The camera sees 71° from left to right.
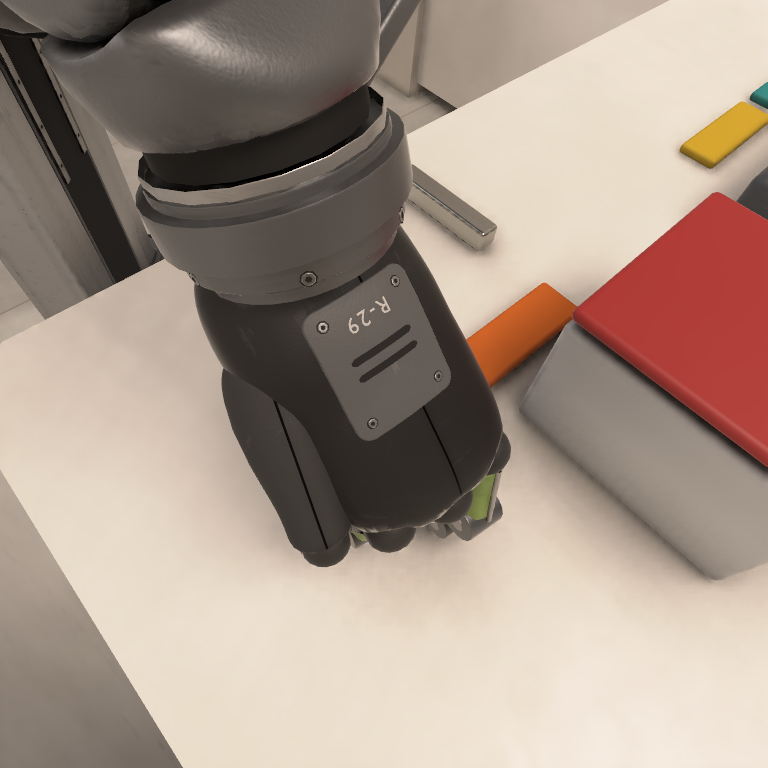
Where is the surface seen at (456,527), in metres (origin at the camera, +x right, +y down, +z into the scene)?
(0.029, 0.057, 0.214)

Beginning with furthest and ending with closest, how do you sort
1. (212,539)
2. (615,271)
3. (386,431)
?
(615,271), (212,539), (386,431)

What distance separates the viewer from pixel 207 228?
0.349ft

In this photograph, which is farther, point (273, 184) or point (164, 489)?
point (164, 489)

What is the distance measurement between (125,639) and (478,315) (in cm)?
23.9

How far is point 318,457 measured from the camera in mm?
152

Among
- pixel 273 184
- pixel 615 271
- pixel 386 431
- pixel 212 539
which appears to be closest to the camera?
pixel 273 184

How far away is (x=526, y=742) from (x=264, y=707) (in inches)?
4.04

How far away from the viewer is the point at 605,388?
225mm

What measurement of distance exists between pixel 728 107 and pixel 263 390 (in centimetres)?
51.6

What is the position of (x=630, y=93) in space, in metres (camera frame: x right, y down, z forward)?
(0.212, -0.250, 0.461)

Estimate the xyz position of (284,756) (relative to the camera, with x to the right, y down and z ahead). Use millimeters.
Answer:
(-37, 139, 200)

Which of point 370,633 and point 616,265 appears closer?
point 370,633

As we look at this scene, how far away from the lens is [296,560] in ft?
0.78

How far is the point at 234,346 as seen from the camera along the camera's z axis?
0.14 metres

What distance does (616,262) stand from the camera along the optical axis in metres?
0.35

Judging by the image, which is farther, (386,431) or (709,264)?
(709,264)

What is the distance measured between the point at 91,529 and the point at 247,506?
0.07 metres

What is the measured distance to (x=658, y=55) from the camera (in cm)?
50.0

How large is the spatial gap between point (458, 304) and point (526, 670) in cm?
19.5

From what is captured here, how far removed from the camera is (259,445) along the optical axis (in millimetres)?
148

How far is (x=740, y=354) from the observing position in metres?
0.21

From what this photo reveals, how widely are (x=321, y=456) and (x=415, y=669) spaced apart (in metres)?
0.12
